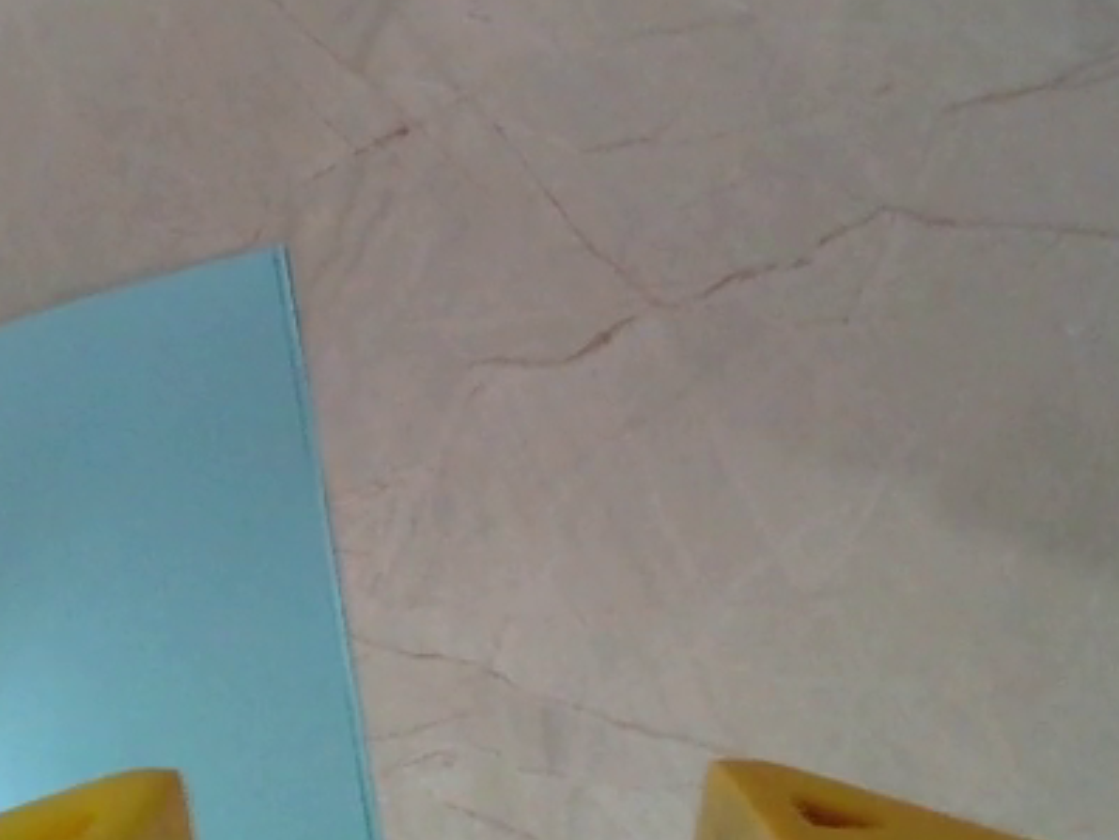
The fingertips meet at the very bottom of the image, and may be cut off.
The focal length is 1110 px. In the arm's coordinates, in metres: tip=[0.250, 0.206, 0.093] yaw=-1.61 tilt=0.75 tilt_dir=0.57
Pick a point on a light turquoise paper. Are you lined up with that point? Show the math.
Light turquoise paper: pixel (133, 483)
Spot straight below the gripper: (703, 705)
Offset right in the image: about -0.113 m
Offset up in the image: about 0.039 m
Image right, in the arm's axes = (cos(yaw), sin(yaw)) = (cos(-1.61), sin(-1.61)) = (-0.039, -0.999)
Image up, in the arm's axes = (-sin(yaw), cos(yaw)) = (0.999, -0.039)
Move = offset right * image right + offset up * image up = -0.113 * (-0.039, -0.999) + 0.039 * (0.999, -0.039) = (0.043, 0.111) m
Target = tip + move = (0.250, 0.206) + (0.043, 0.111) = (0.293, 0.317) m
Length of the move = sqrt(0.043^2 + 0.111^2) = 0.119 m
Lined up (within 0.02 m)? 0.119 >= 0.02, so no
